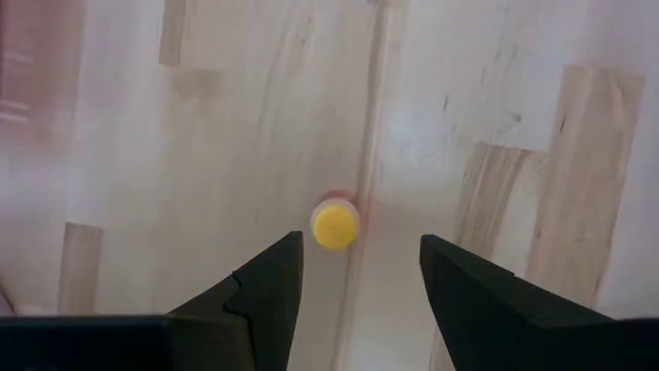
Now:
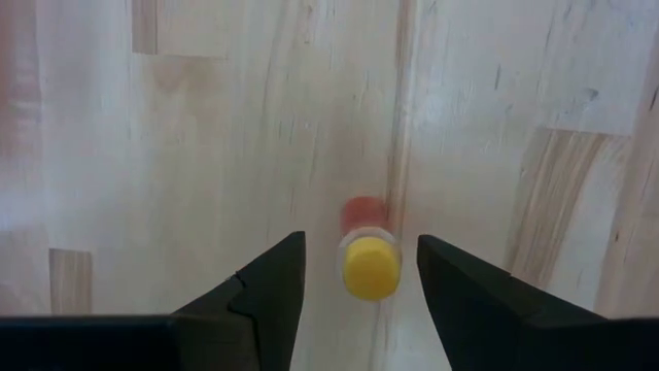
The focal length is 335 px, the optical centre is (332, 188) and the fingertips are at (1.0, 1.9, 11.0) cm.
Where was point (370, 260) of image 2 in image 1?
[335, 219]
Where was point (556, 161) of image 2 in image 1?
[491, 169]
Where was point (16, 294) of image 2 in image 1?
[31, 261]
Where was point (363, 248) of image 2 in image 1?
[330, 211]
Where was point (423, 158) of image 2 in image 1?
[387, 162]
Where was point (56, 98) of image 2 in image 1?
[91, 97]
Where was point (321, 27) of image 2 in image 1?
[311, 55]
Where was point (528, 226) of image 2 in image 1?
[469, 222]
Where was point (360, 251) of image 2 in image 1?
[327, 213]
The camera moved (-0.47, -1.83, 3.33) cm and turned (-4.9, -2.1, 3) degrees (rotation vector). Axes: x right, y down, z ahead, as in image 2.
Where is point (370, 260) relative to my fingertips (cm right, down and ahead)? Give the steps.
In image 1: (335, 219)
Lens distortion: small
Without the rotation = (335, 219) rotated by (4.9, 2.1, -3) degrees = (348, 190)
Parallax in y = 190 - 260 = -70 px
Pixels from centre = 190 - 188 = 2 px
Depth = (focal length × move down - pixels from centre × move ahead) / parallax = (335 × (-1.83) - 2 × 3.33) / (-70) = (-613.05 - 6.66) / (-70) = -619.71 / (-70) = 8.9 cm
Right of the camera = (x - centre x) × depth / focal length = (370 - 332) × 8.9 / 335 = 1.0 cm
Down from the camera = (y - centre y) × depth / focal length = (260 - 188) × 8.9 / 335 = 1.9 cm
From the fingertips = (right, down, depth) - fingertips = (1.0, 1.9, 8.9) - (1.0, 1.9, 11.0) = (0.0, 0.0, -2.1) cm
Would the fingertips close on that exact spot? yes
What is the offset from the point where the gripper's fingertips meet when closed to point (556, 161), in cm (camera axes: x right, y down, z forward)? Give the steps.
In image 1: (491, 169)
Lens distortion: small
Without the rotation = (491, 169) rotated by (4.9, 2.1, -3) degrees = (506, 131)
Parallax in x = 506 - 556 = -50 px
Pixels from centre = 506 - 332 = 174 px
Depth = (focal length × move right - pixels from centre × move ahead) / parallax = (335 × (-0.47) - 174 × 3.33) / (-50) = (-157.45 - 579.42) / (-50) = -736.87 / (-50) = 14.7 cm
Right of the camera ≈ 10.0 cm
Down from the camera ≈ -1.2 cm
From the fingertips = (right, down, depth) - fingertips = (10.0, -1.2, 14.7) - (1.0, 1.9, 11.0) = (9.0, -3.1, 3.7) cm
Would the fingertips close on that exact spot? no
